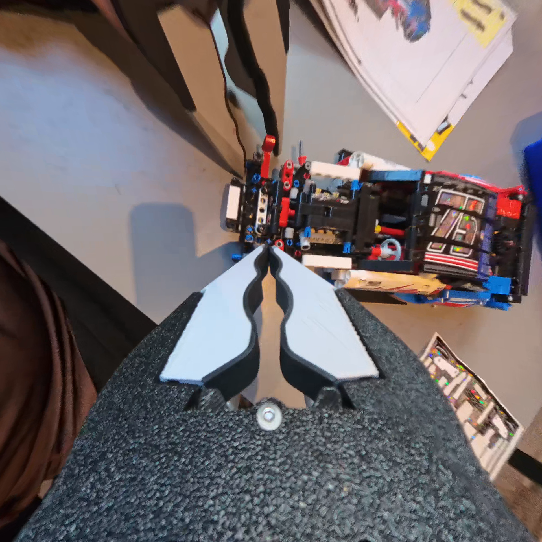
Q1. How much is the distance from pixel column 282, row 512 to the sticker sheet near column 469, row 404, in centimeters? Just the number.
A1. 35.0

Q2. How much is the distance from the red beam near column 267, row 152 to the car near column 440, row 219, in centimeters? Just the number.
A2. 14.4

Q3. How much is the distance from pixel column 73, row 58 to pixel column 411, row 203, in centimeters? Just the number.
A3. 27.2

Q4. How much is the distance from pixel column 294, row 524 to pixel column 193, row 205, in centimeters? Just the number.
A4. 19.6

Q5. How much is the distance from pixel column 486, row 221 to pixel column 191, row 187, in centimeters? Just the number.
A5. 24.4

